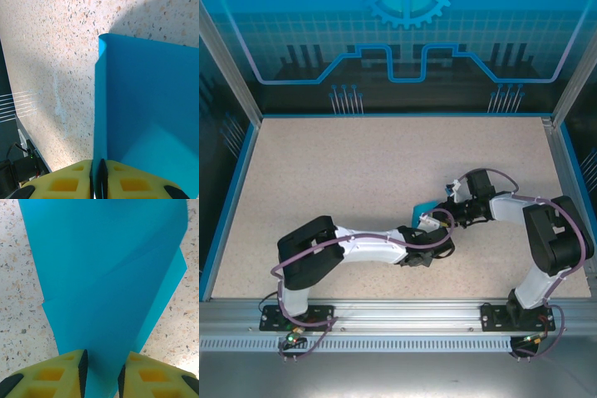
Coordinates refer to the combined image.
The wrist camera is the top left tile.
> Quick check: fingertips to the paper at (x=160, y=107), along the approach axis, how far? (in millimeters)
26 millimeters.
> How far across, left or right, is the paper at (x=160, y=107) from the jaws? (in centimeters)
3.9 centimeters right.
